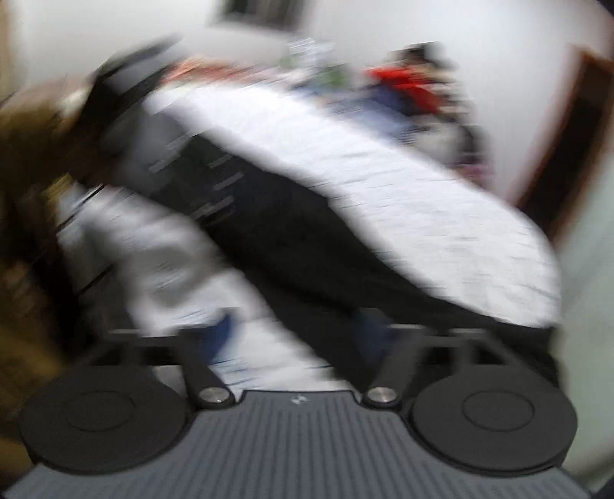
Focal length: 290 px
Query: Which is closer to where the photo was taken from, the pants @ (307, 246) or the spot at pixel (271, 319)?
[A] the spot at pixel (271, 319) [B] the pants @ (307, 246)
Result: [A] the spot at pixel (271, 319)
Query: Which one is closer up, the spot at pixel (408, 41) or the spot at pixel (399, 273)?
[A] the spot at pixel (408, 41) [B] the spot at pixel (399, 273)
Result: [B] the spot at pixel (399, 273)
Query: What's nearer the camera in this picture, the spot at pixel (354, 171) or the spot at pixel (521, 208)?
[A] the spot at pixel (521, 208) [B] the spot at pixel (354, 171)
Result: [B] the spot at pixel (354, 171)
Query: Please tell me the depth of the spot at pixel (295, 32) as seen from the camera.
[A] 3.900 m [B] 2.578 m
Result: [B] 2.578 m
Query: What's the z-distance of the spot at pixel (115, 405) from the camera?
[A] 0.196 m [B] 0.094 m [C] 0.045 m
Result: [C] 0.045 m
